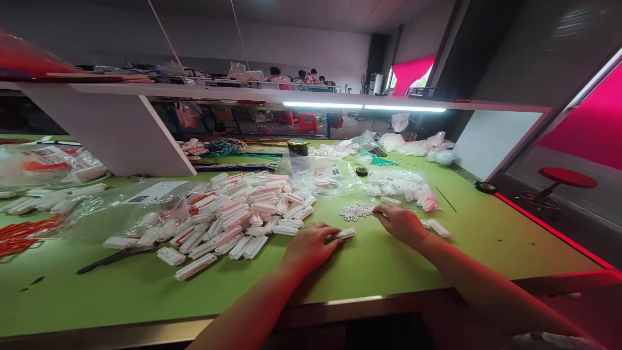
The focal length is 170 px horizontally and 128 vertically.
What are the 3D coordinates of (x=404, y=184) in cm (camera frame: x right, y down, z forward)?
(29.2, 4.2, 49.1)

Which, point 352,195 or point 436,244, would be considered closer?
point 436,244

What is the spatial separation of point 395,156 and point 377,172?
0.964 ft

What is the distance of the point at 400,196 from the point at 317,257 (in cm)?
35.2

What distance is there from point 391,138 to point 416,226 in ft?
2.356

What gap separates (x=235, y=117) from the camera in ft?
10.630

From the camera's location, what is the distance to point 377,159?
739 mm

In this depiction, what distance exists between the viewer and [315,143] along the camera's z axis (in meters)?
0.987

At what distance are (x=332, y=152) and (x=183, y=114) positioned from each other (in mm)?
2249

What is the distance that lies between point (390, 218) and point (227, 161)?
70.4 cm

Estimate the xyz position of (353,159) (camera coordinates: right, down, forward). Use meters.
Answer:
(0.187, -0.089, 0.733)

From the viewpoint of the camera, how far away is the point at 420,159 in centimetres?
74.2

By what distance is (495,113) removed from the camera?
0.484 metres

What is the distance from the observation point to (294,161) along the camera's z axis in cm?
58.5

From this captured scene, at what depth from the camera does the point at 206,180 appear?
26.46 inches

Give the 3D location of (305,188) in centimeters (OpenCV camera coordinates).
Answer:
(-1.1, 5.1, 52.4)

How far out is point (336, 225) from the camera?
0.431 m

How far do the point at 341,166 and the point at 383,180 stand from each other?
0.560 ft

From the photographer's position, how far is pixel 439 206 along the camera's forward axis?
448 mm
